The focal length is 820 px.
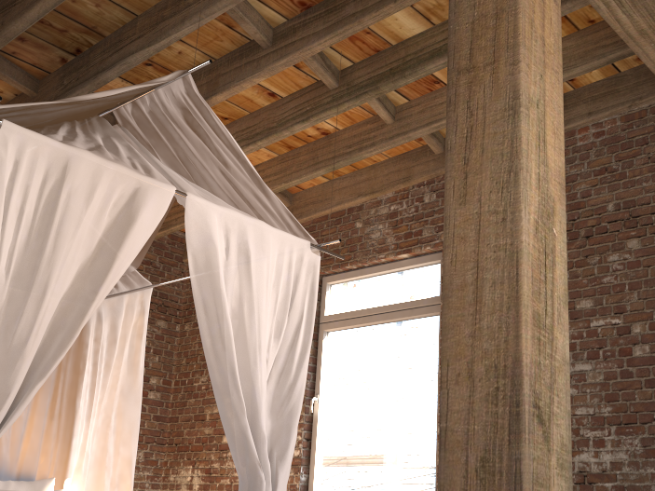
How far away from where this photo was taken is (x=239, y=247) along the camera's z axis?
3.86 metres

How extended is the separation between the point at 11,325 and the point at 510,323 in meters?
1.81

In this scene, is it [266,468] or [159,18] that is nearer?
[266,468]

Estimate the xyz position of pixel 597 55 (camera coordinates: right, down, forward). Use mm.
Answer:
(1568, -1106, 4727)

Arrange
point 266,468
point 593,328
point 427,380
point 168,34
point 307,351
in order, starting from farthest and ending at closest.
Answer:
point 427,380
point 593,328
point 168,34
point 307,351
point 266,468

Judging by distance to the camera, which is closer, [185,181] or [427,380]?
[185,181]

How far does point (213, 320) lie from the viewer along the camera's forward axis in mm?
3689

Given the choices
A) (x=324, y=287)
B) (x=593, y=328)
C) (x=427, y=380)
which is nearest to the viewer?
(x=593, y=328)

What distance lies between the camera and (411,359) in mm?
5980

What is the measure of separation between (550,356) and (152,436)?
18.7ft

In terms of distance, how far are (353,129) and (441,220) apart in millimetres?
927

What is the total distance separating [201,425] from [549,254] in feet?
17.5

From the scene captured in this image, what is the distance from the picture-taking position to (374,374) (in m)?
6.19

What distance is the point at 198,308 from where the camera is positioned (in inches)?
145

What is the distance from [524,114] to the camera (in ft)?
8.25

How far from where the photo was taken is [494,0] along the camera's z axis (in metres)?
2.71

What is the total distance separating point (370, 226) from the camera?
6.51 m

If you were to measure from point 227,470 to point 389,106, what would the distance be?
3.31 meters

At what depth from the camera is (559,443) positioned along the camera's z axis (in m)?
2.33

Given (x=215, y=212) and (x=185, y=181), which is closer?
(x=215, y=212)

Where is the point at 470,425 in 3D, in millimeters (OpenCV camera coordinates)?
(412, 513, 2310)

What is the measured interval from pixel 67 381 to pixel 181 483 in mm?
2082

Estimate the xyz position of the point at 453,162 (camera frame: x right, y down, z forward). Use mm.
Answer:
(405, -267, 2634)
